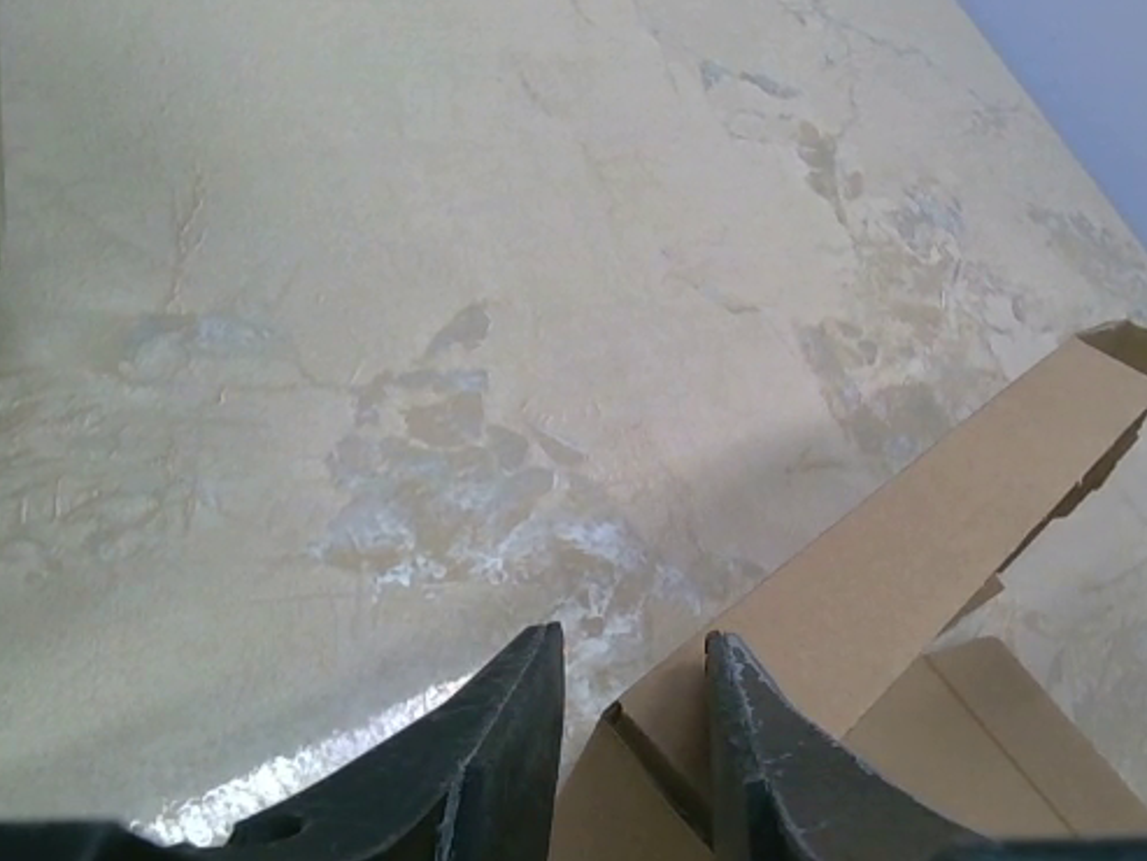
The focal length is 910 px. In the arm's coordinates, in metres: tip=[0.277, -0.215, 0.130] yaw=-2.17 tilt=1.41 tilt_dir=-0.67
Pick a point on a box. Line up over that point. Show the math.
Box: pixel (845, 620)
Going straight down, the gripper lands at: (629, 653)
Offset right in the image ≈ 0.040 m
Offset up in the image ≈ 0.012 m
Image right, in the arm's axes = (cos(yaw), sin(yaw)) = (cos(-2.17), sin(-2.17)) = (-0.564, -0.826)
Image up, in the arm's axes = (-sin(yaw), cos(yaw)) = (0.826, -0.564)
Move = offset right × image right + offset up × image up = 0.040 × (-0.564, -0.826) + 0.012 × (0.826, -0.564) = (-0.013, -0.040) m
Goal = tip + move = (0.277, -0.215) + (-0.013, -0.040) = (0.264, -0.255) m
Length of the move = √((-0.013)² + (-0.040)²) = 0.042 m
Lined up before the move (within 0.02 m)? 0.042 ≥ 0.02, so no
